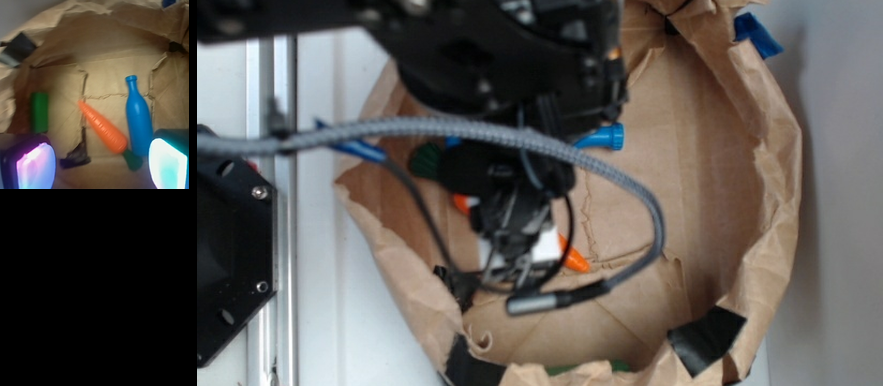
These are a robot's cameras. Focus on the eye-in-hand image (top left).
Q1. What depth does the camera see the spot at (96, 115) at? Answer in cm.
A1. Approximately 18.9 centimeters.

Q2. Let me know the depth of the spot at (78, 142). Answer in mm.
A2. That's 203 millimeters.

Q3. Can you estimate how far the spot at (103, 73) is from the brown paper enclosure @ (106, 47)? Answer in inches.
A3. 1.7 inches or so.

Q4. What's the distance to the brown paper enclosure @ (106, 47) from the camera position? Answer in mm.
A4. Roughly 217 millimeters.

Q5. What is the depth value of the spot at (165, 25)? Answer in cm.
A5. Its depth is about 14.5 centimeters.

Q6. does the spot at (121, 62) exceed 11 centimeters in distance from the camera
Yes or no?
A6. Yes

